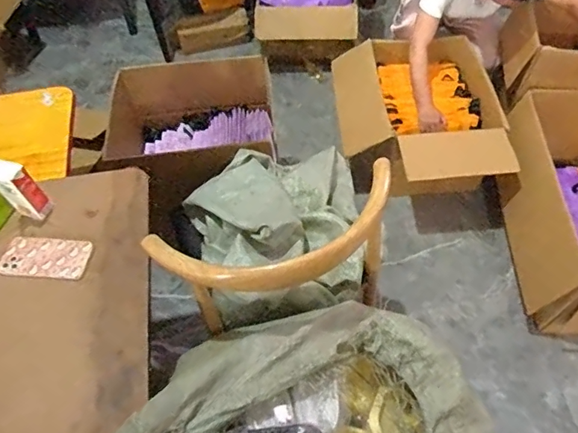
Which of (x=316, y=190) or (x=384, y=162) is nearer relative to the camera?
(x=384, y=162)

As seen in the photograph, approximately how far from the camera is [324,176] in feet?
3.825

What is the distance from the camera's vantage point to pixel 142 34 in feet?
7.055

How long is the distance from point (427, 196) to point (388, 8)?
117.2 centimetres

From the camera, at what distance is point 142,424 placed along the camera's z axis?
0.675 m

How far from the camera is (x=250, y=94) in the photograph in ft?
4.764

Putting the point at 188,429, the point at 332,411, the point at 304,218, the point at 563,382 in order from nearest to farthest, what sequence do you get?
the point at 188,429 < the point at 332,411 < the point at 304,218 < the point at 563,382

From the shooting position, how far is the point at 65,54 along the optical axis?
7.134ft

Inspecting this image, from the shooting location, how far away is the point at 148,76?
1424 mm

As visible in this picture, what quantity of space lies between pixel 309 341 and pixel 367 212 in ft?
0.875

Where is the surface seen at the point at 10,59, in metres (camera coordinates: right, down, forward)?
(-1.257, -0.712, 2.152)

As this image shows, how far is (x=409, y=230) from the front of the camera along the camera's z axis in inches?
63.32

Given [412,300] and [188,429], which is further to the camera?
[412,300]

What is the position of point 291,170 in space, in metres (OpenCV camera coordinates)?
(0.009, -0.120, 1.177)

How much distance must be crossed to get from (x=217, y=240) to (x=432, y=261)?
800 mm

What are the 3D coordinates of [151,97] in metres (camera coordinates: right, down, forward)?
(-0.426, -0.373, 1.444)

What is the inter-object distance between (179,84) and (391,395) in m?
1.103

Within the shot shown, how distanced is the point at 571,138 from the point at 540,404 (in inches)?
45.48

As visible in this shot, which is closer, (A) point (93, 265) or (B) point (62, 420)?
(B) point (62, 420)

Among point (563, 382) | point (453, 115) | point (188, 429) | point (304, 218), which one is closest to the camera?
point (188, 429)

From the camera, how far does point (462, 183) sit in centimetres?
159.1

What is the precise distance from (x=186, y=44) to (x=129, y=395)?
1.739 metres

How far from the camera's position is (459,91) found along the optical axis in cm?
164.3
